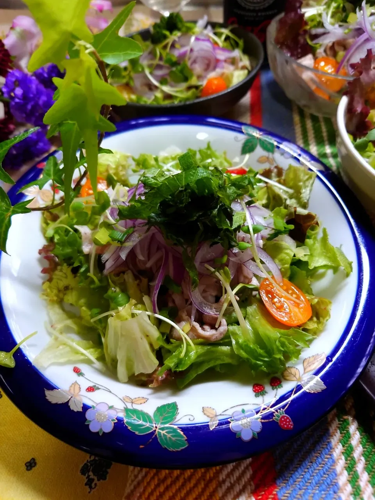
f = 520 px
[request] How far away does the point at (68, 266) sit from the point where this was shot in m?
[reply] Approx. 0.35 m.
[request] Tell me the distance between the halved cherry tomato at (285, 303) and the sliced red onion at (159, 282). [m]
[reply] Approx. 0.08 m.
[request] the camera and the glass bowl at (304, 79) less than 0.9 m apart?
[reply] Yes.
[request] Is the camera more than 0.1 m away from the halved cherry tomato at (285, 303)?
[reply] Yes.
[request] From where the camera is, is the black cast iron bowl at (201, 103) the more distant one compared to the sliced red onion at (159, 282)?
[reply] Yes.
